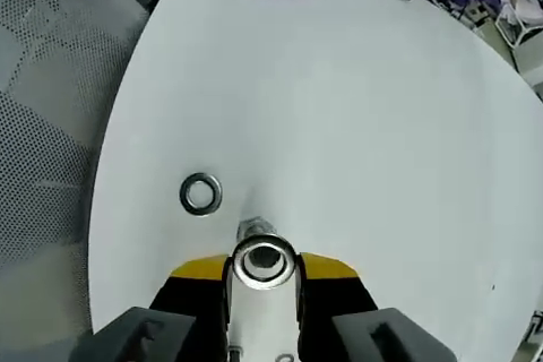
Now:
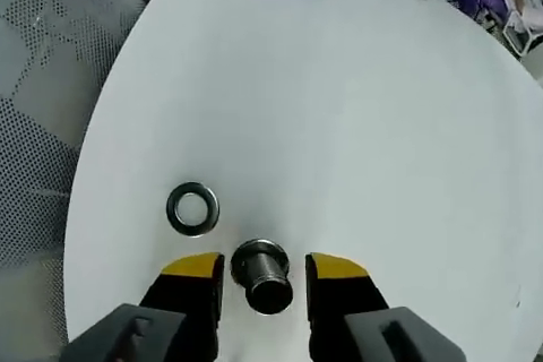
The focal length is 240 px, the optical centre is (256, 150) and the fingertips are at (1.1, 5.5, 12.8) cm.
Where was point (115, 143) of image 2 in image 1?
[133, 140]
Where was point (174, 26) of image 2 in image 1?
[178, 37]
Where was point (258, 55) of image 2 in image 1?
[251, 65]
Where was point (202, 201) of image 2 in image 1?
[208, 187]
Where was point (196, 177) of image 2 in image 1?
[202, 167]
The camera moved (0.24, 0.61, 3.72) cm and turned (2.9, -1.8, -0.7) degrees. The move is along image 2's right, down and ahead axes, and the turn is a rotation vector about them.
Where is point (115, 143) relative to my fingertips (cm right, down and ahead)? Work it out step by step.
Match in image 1: (133, 140)
Lens distortion: too large to triangulate
Estimated depth ≈ 16.2 cm
Right of the camera ≈ -10.9 cm
Down from the camera ≈ -0.6 cm
Offset = (right, down, depth) − fingertips = (-10.9, -0.6, 16.2) − (1.1, 5.5, 12.8) = (-12.0, -6.1, 3.4) cm
If I closed now, would that point be between the fingertips? no
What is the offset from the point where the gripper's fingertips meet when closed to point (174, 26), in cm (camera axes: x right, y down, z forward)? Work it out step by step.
Match in image 1: (178, 37)
Lens distortion: large, but it mostly cancels out here
Without the rotation = (178, 37) rotated by (-2.9, 1.8, 0.7) degrees = (189, 52)
Disparity in y = 52 − 26 = 26 px
Pixels from centre = 52 − 150 = -98 px
Depth = (focal length × move down − pixels from centre × move ahead) / disparity = (240 × 0.61 − (-98) × 3.72) / 26 = (146.4 − (-364.56)) / 26 = 510.96 / 26 = 19.7 cm
Right of the camera ≈ -7.8 cm
Down from the camera ≈ -11.9 cm
Offset = (right, down, depth) − fingertips = (-7.8, -11.9, 19.7) − (1.1, 5.5, 12.8) = (-8.9, -17.4, 6.9) cm
If I closed now, would that point be between the fingertips? no
